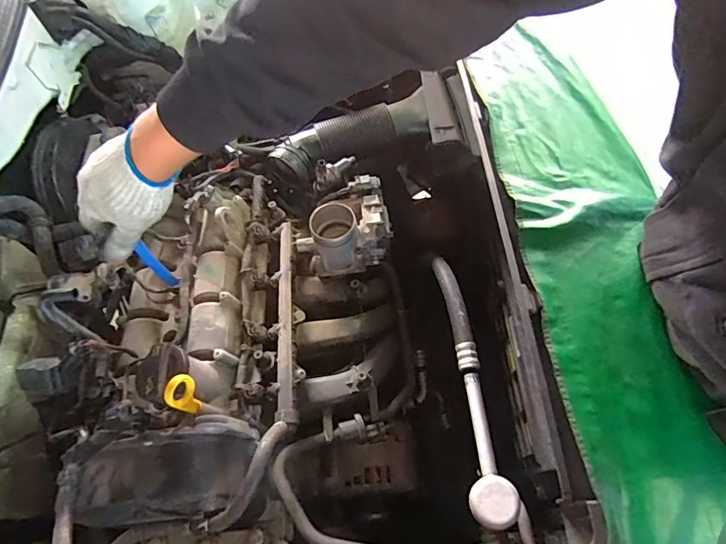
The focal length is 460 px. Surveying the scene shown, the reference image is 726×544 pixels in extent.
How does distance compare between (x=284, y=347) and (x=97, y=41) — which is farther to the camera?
(x=97, y=41)

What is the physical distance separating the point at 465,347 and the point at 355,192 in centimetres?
27.0

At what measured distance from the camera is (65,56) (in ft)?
2.653

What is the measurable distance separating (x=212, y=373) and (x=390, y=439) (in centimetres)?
29.2

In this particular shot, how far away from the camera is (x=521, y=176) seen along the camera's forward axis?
0.652 meters

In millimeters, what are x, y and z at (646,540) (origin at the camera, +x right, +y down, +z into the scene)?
(275, 262, 453)

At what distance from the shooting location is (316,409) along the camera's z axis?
59.8 centimetres

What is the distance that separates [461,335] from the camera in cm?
62.7

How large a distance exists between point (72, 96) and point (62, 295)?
464 mm

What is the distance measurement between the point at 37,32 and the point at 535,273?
0.845 meters

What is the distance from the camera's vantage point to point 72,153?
821 mm

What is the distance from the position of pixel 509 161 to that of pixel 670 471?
0.425 metres

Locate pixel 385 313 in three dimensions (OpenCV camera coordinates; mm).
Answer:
(34, 63, 695)

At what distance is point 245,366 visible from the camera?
597 millimetres

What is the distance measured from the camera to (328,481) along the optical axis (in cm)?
68.5

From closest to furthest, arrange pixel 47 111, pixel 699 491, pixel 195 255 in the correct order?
pixel 699 491
pixel 195 255
pixel 47 111

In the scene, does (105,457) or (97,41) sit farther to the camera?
(97,41)

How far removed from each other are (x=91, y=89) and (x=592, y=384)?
0.949 meters

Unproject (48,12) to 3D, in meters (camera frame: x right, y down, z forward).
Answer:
(-0.515, -0.426, 0.752)

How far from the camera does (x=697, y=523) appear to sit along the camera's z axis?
46.9 cm

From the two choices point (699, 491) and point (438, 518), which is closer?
point (699, 491)

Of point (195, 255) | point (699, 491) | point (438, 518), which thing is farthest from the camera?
point (438, 518)

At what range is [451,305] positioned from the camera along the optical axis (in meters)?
0.651
